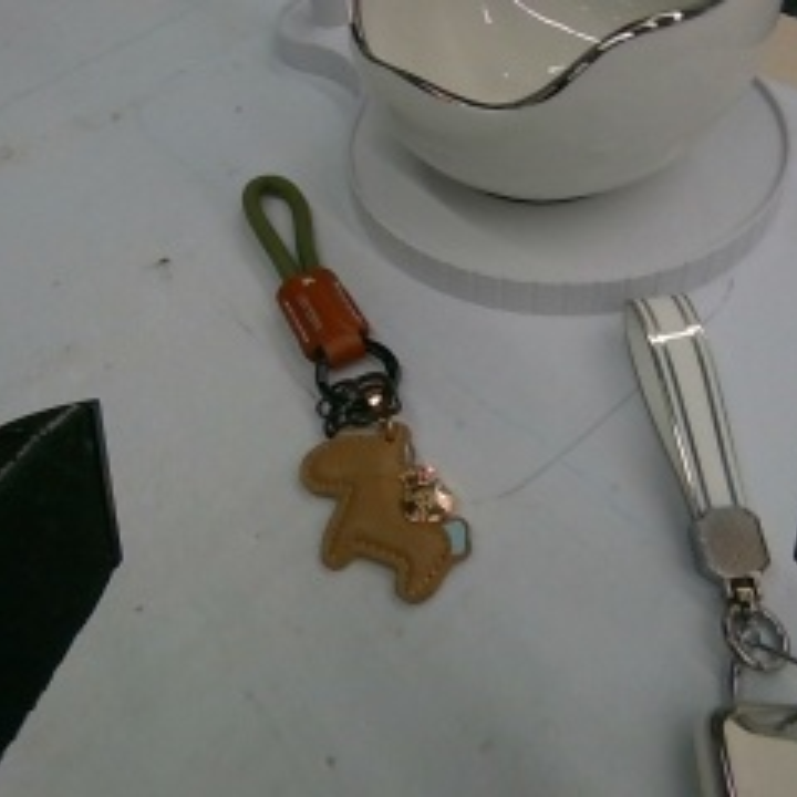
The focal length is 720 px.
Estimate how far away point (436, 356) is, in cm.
24.1
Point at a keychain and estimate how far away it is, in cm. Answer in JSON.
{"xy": [396, 526], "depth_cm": 20.2}
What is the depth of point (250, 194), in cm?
28.9
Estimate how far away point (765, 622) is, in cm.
17.8
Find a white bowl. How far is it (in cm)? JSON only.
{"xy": [552, 94], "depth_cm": 19.2}
